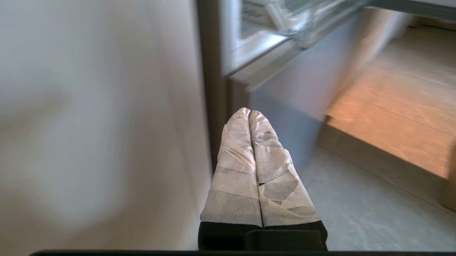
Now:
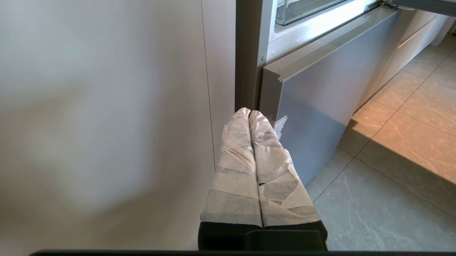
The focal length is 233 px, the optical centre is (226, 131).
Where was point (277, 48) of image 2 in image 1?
[242, 55]
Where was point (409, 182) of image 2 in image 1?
[384, 172]
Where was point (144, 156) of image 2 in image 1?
[105, 184]
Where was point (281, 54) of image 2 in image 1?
[247, 61]
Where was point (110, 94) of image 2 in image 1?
[53, 124]
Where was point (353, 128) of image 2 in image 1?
[328, 123]
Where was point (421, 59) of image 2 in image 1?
[385, 51]
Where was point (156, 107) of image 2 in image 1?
[113, 131]
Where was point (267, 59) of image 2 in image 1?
[233, 67]
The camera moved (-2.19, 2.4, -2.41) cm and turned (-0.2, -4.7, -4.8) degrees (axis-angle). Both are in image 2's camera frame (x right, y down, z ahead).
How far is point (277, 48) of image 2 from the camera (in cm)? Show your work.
In image 1: (242, 55)
Lens distortion: small
Corrected for the turn = (242, 55) rotated by (0.2, 4.7, 4.8) degrees = (268, 56)
Disparity in x = 268 - 277 = -9 px, too small to triangulate
Estimated depth: about 46.8 cm
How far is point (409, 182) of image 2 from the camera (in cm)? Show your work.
In image 1: (384, 172)
Lens distortion: small
Corrected for the turn = (384, 172) rotated by (0.2, 4.7, 4.8) degrees = (409, 188)
Disparity in y = 188 - 182 = 6 px, too small to triangulate
Estimated depth: about 117.1 cm
